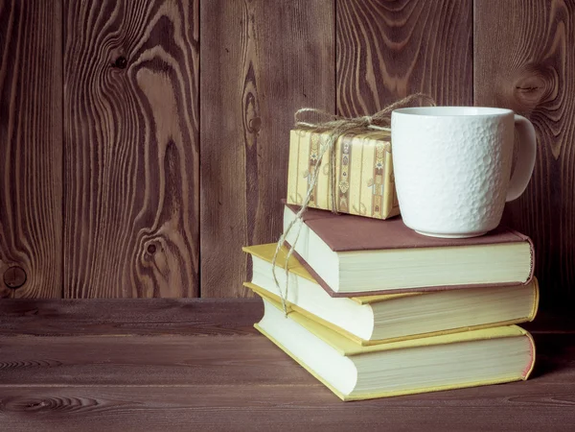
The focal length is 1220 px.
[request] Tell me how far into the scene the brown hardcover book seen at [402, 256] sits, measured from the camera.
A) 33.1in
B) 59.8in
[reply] A
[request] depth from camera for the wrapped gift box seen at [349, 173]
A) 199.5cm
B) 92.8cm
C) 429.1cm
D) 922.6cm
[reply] B
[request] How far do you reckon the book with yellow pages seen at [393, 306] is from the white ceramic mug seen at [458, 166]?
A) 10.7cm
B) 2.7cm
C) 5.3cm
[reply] A
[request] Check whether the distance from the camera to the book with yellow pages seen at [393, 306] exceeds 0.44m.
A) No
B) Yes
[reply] B
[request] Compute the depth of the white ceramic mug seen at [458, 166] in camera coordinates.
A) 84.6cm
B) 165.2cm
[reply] A
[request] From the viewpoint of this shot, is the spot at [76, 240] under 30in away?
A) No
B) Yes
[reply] A
